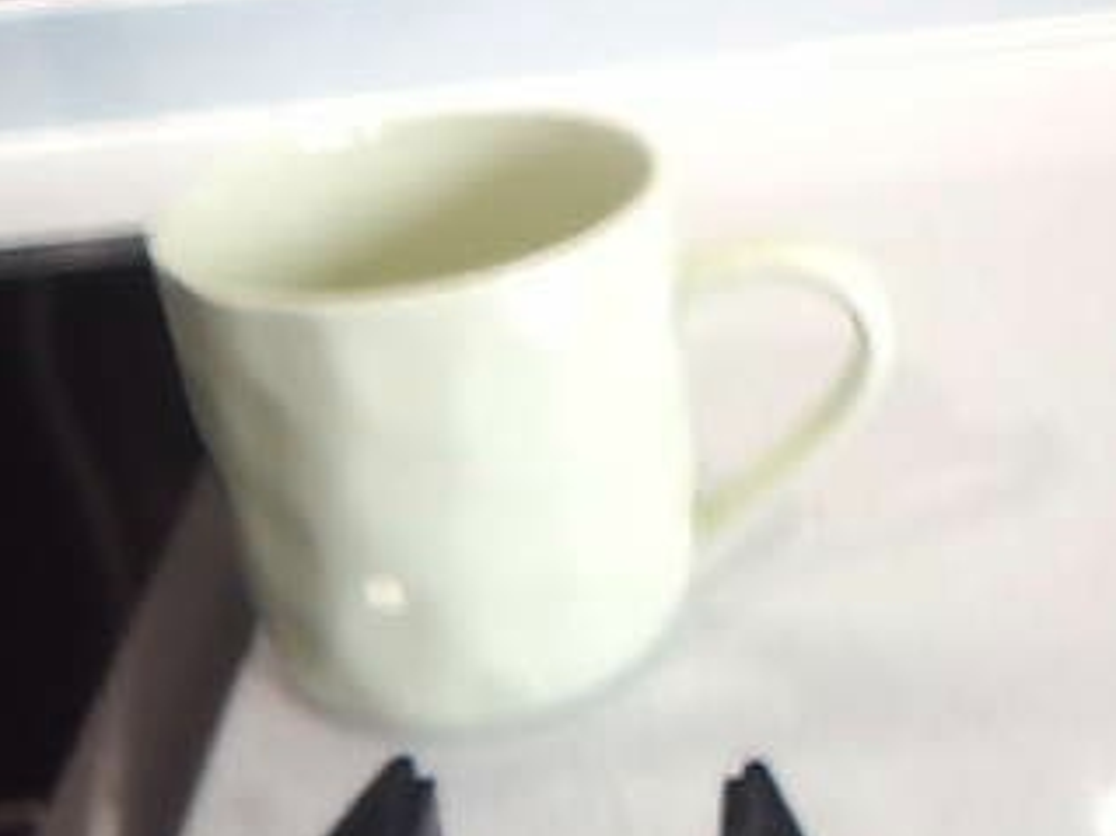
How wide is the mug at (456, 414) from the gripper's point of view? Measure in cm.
11.9 cm

